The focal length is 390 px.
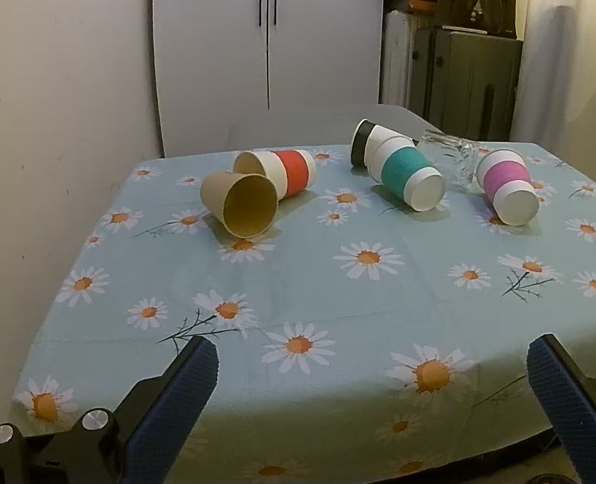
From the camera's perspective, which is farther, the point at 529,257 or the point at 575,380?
the point at 529,257

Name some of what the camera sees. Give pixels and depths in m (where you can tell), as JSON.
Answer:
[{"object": "black-and-white cup", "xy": [368, 142], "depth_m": 0.534}, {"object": "clear glass", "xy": [448, 157]}, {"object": "teal-banded cup", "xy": [412, 176], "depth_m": 0.439}, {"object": "red-banded cup", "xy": [287, 171], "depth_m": 0.464}, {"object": "light blue daisy tablecloth", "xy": [373, 289], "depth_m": 0.340}, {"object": "suitcase", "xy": [466, 75], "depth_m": 1.131}]

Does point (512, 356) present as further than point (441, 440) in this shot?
No

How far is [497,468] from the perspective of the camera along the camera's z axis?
519 millimetres

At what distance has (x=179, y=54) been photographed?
4.824ft

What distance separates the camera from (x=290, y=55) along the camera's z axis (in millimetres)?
1521

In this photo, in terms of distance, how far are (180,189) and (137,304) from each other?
247mm

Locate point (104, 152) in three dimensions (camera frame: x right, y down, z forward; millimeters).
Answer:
(-636, -274, 1120)

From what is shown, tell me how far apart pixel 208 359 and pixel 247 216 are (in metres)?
0.323

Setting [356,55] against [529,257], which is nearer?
[529,257]

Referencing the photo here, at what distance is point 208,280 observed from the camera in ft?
1.200

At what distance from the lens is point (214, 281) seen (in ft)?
1.191

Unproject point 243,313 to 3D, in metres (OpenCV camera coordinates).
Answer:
(-0.047, 0.060, 0.325)

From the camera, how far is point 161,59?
1471 mm

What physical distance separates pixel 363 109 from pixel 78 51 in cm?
84.4

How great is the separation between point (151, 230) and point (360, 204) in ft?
0.861

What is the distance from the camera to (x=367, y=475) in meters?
0.306

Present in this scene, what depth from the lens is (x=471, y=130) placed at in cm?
123.6
